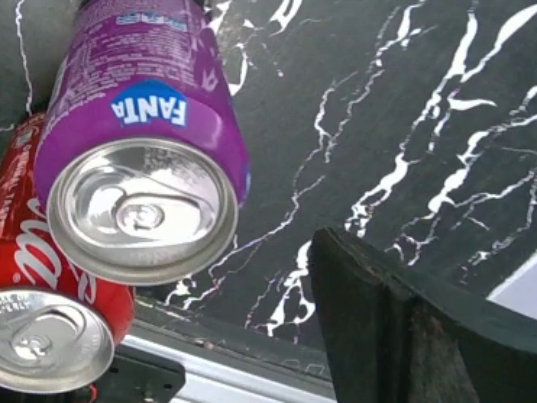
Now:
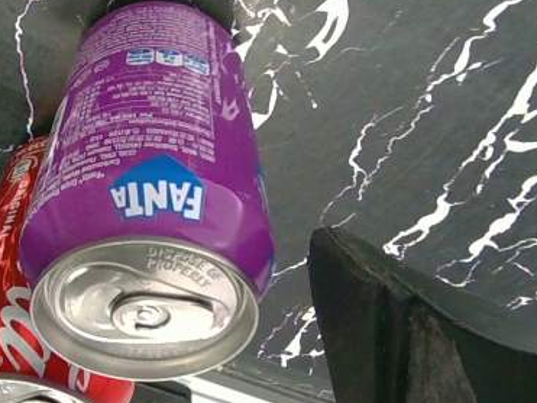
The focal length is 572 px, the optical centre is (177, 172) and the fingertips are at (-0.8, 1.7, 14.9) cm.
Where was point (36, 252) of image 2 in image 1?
[51, 164]
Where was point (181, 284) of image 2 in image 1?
[172, 184]
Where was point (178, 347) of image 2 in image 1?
[172, 251]
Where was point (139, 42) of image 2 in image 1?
[126, 9]
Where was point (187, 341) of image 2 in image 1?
[179, 244]
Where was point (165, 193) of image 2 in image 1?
[156, 105]
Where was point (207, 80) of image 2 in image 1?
[185, 35]
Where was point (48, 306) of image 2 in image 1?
[61, 212]
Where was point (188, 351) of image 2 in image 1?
[181, 256]
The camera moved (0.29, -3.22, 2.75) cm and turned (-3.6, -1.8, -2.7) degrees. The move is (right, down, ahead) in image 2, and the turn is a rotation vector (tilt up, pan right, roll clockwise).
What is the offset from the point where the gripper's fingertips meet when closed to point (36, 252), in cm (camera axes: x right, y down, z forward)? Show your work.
Match in image 1: (51, 164)
Lens distortion: small
With the camera's turn undone = (51, 164) rotated by (3.6, 1.8, 2.7) degrees = (71, 123)
Disparity in y = 123 - 252 = -129 px
Pixels from centre = 123 - 172 = -49 px
Depth = (focal length * move down - pixels from centre * move ahead) / disparity = (572 * (-3.22) - (-49) * 2.75) / (-129) = (-1841.84 - (-134.75)) / (-129) = -1707.09 / (-129) = 13.2 cm
Right of the camera = (x - centre x) * depth / focal length = (36 - 177) * 13.2 / 572 = -3.3 cm
Down from the camera = (y - centre y) * depth / focal length = (252 - 172) * 13.2 / 572 = 1.8 cm
From the fingertips = (right, down, depth) - fingertips = (-3.3, 1.8, 13.2) - (-0.8, 1.7, 14.9) = (-2.5, 0.1, -1.7) cm
Would the fingertips close on that exact spot? maybe
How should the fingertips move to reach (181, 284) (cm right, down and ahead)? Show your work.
Match in image 1: (172, 184)
Lens distortion: small
With the camera's turn undone = (172, 184) rotated by (3.6, 1.8, 2.7) degrees = (190, 148)
Disparity in y = 148 - 284 = -136 px
Pixels from centre = 148 - 172 = -24 px
Depth = (focal length * move down - pixels from centre * move ahead) / disparity = (572 * (-3.22) - (-24) * 2.75) / (-136) = (-1841.84 - (-66)) / (-136) = -1775.84 / (-136) = 13.1 cm
Right of the camera = (x - centre x) * depth / focal length = (181 - 177) * 13.1 / 572 = 0.1 cm
Down from the camera = (y - centre y) * depth / focal length = (284 - 172) * 13.1 / 572 = 2.6 cm
From the fingertips = (right, down, depth) - fingertips = (0.1, 2.6, 13.1) - (-0.8, 1.7, 14.9) = (0.9, 0.9, -1.8) cm
Would the fingertips close on that exact spot? yes
